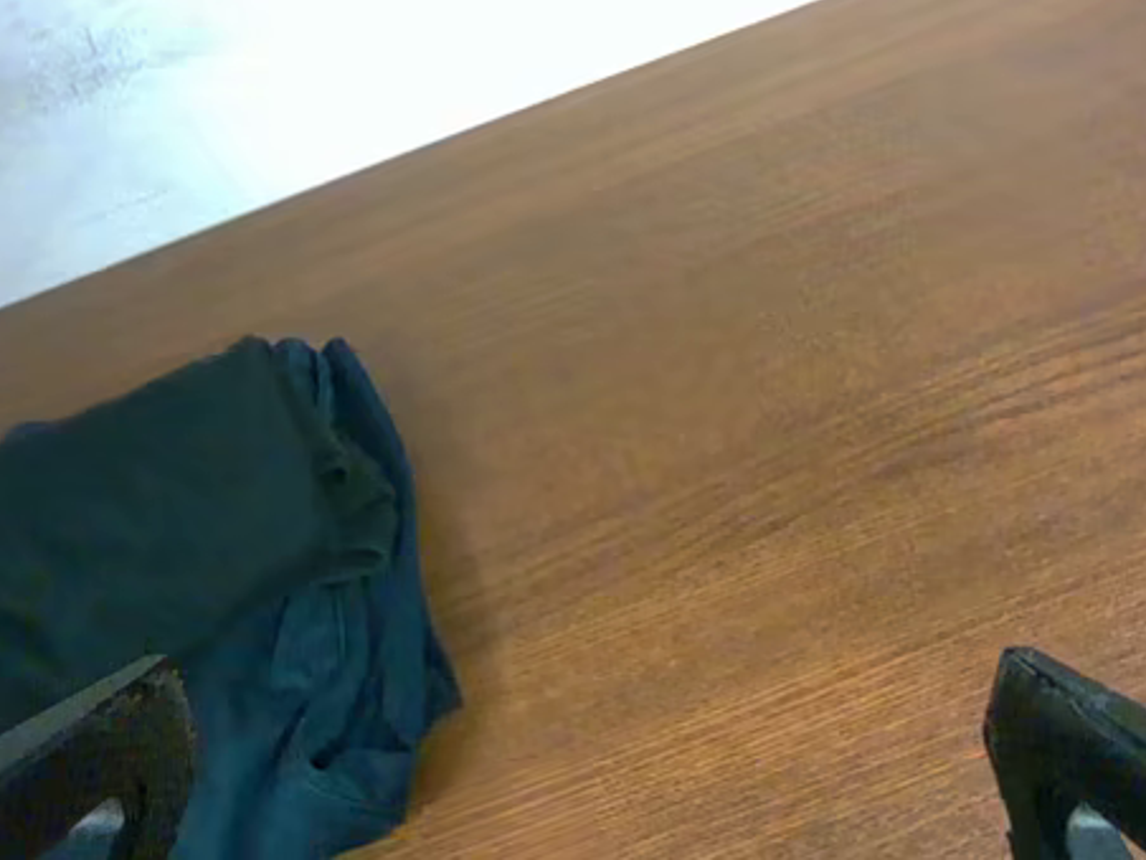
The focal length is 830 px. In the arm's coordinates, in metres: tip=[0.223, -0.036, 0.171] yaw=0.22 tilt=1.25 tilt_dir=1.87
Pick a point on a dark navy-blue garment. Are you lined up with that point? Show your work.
Dark navy-blue garment: at (115, 579)
Where the gripper would land if lowered vertically: below the image
Error right in the image ≈ -0.206 m
Error up in the image ≈ 0.120 m
Image right, in the arm's axes = (cos(yaw), sin(yaw)) = (cos(0.22), sin(0.22)) = (0.976, 0.218)
Image up, in the arm's axes = (-sin(yaw), cos(yaw)) = (-0.218, 0.976)
Move = error right × image right + error up × image up = -0.206 × (0.976, 0.218) + 0.120 × (-0.218, 0.976) = (-0.227, 0.072) m
Goal = tip + move = (0.223, -0.036) + (-0.227, 0.072) = (-0.004, 0.036) m
Length of the move = √((-0.227)² + 0.072²) = 0.238 m
Lined up (within 0.02 m)? 0.238 ≥ 0.02, so no
